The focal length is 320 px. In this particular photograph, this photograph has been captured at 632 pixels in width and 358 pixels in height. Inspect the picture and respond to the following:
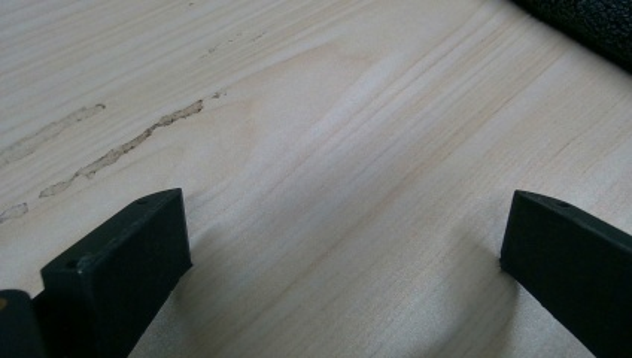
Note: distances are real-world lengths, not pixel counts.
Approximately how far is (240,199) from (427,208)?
0.061 meters

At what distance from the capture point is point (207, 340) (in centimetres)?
8.8

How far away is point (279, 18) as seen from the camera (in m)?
0.146

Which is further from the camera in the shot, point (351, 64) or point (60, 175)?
point (351, 64)

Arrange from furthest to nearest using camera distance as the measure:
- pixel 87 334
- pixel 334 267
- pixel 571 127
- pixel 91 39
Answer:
pixel 91 39 > pixel 571 127 > pixel 334 267 > pixel 87 334

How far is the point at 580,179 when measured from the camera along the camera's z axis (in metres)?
0.110

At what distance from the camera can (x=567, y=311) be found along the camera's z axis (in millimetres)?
67

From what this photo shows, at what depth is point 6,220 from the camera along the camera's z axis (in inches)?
4.04

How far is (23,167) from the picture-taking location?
11.1 cm

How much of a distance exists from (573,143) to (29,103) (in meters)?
0.205

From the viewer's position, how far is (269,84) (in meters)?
0.129

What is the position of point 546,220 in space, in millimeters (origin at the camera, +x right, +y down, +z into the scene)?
(51, 9, 71)

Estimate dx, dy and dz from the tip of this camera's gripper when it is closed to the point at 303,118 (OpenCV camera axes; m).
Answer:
(-0.014, -0.030, 0.008)

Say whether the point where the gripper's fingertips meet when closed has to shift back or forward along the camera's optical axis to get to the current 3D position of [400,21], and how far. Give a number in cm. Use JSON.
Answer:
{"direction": "forward", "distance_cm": 3.2}

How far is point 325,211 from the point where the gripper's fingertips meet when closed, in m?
0.011

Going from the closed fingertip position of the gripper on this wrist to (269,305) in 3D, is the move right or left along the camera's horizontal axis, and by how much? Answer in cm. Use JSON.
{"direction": "left", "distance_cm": 2.3}

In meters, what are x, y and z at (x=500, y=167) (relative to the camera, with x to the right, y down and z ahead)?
(0.064, -0.004, 0.112)

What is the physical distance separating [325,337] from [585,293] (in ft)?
0.197

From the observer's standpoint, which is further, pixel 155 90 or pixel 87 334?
pixel 155 90

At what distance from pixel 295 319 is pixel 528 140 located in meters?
0.102

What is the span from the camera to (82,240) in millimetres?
61

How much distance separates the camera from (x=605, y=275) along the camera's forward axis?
0.194 feet

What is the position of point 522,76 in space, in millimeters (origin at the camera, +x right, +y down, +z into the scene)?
(84, -42, 131)

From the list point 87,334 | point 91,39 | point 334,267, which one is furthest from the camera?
point 91,39

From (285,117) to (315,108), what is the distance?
0.039 ft

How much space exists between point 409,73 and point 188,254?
10.6 centimetres

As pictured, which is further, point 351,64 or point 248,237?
point 351,64
